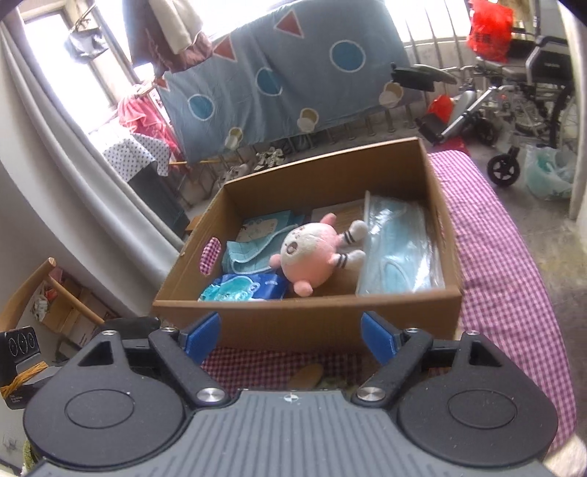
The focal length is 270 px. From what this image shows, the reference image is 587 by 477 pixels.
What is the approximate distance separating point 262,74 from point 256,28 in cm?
31.3

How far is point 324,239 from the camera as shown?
0.362 metres

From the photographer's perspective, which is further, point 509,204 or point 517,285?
point 509,204

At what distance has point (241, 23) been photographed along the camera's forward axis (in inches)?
48.68

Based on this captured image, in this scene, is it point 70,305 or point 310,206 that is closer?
point 310,206

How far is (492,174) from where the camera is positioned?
0.926m

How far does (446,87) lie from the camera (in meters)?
1.162

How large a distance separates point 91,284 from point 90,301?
11.4 cm

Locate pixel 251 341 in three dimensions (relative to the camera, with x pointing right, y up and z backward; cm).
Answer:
(-5.3, -11.6, -34.3)

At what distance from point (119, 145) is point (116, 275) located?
721 millimetres

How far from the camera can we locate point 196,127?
1.788 meters

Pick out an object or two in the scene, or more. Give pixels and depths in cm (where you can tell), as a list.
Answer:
- wheelchair (528, 95)
- blue blanket (293, 77): 144.6 cm

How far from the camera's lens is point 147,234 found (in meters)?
1.172

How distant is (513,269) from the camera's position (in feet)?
0.915

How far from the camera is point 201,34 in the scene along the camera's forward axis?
44.39 inches

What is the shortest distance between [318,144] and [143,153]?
1.138 meters

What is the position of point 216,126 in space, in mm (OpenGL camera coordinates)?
(-540, 889, -1774)

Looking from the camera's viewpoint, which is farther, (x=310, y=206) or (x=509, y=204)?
(x=509, y=204)
